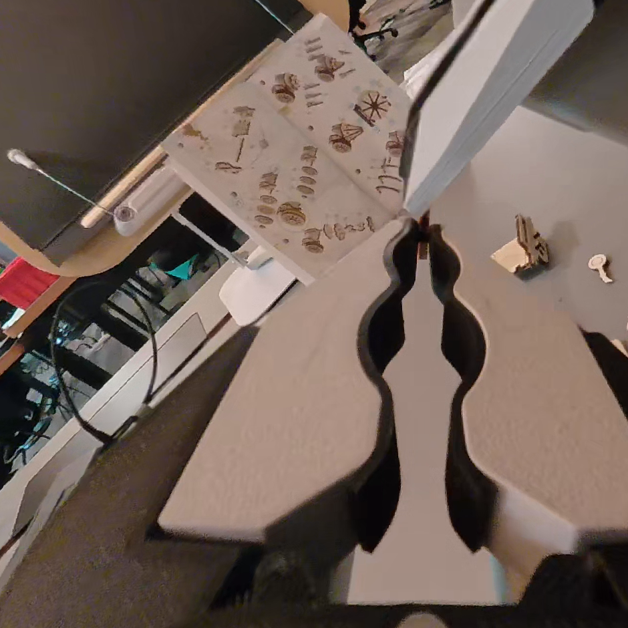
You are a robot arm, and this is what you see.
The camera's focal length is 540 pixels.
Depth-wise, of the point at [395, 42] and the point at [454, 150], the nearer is the point at [454, 150].
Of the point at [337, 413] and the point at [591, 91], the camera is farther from the point at [591, 91].
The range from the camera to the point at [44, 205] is 45.8 cm.
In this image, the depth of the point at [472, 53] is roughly 11.4 cm.
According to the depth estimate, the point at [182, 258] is 243.8 cm from the camera.
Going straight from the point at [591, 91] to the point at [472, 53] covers 3.0 cm.
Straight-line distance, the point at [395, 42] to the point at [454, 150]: 526.6 cm.
